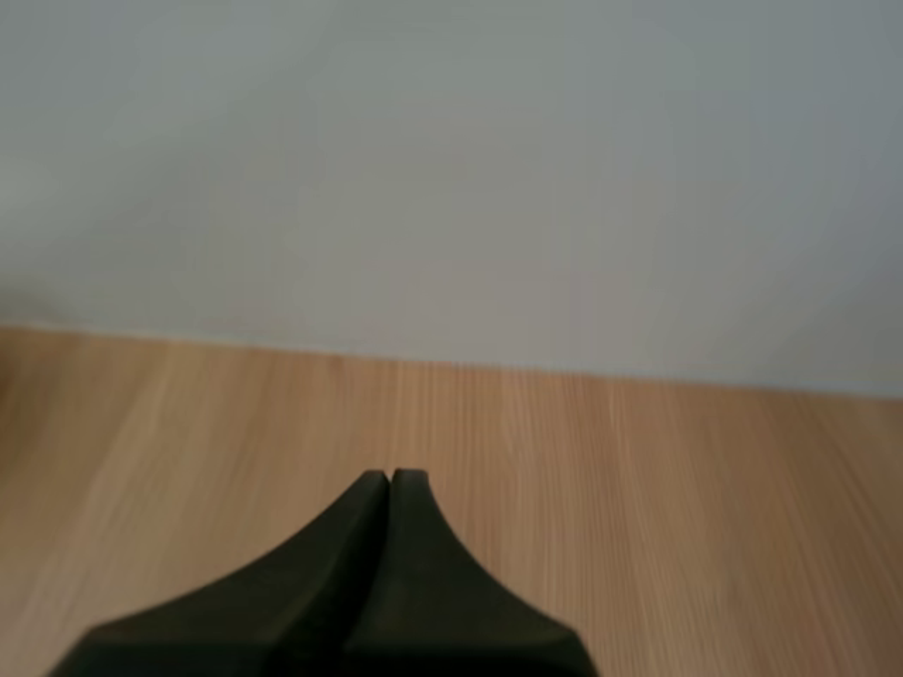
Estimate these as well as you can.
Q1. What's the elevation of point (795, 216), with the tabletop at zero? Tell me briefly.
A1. It's 6.3 in up.

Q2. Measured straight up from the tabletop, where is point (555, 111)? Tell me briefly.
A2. Its height is 8.4 in.

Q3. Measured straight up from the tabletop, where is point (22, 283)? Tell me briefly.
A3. It's 2.0 in up.

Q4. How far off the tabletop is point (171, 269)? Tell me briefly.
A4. It's 3.1 in up.

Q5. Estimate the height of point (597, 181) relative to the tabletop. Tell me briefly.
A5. Its height is 6.8 in.

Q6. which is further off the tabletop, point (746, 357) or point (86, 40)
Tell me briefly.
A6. It's point (86, 40).

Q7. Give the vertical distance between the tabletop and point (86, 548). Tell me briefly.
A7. It's 0.0 in up.

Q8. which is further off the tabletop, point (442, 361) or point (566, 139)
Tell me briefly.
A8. Point (566, 139) is higher.

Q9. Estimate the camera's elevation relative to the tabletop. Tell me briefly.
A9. It's 13.3 in up.

